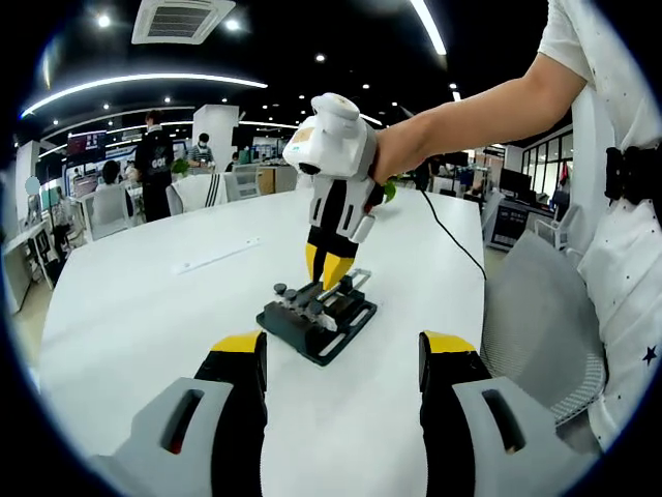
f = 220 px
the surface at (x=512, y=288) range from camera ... 31.1 cm
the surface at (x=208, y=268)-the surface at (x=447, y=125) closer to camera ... The surface at (x=447, y=125)
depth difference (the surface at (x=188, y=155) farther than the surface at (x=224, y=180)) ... 213.0 cm
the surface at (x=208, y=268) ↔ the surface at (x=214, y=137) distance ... 547.4 cm
